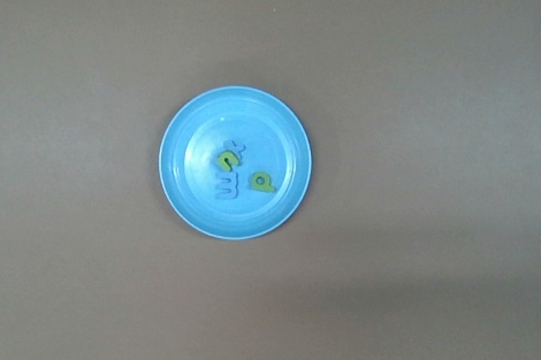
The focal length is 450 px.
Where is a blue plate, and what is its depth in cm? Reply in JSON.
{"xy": [192, 198], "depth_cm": 60.6}
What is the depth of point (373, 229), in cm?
61.2
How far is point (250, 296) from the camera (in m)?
0.627
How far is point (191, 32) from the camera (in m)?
0.587
